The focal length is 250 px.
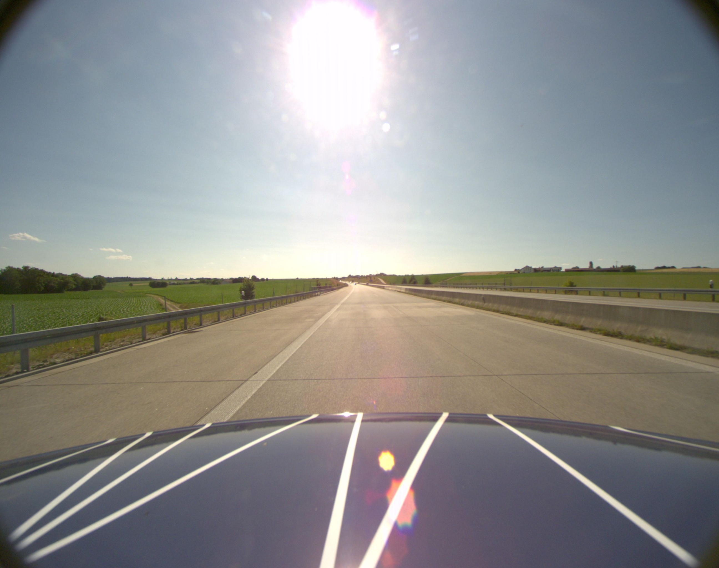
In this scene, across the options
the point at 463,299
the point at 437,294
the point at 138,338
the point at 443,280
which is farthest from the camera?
the point at 443,280

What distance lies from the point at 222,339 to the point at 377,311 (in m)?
8.33

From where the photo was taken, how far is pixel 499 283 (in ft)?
133

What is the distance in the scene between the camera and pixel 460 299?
17.1 metres

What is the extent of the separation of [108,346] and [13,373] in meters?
2.42

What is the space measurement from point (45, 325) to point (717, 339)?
7220cm

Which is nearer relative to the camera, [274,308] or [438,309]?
[438,309]

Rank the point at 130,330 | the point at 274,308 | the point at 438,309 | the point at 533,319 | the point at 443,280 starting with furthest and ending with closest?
the point at 443,280 → the point at 274,308 → the point at 438,309 → the point at 533,319 → the point at 130,330

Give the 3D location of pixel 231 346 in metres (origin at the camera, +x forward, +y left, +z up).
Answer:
(7.22, 3.71, -1.70)

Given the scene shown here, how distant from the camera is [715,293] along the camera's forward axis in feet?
48.6

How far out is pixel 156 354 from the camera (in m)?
6.53

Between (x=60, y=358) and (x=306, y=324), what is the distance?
271 inches

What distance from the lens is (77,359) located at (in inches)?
238

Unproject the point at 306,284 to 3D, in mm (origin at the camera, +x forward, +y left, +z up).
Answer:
(40261, 8657, 439)

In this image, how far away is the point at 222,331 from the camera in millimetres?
9579

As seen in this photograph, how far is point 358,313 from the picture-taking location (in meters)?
13.6

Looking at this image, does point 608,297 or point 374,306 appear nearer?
point 374,306

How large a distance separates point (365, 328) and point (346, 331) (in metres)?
0.76

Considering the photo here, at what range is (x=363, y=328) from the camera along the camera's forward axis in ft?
30.3

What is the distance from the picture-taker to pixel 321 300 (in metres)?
26.3

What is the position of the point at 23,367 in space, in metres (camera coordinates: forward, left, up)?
(5.60, 7.48, -1.78)

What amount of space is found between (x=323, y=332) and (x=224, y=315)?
7.83 m
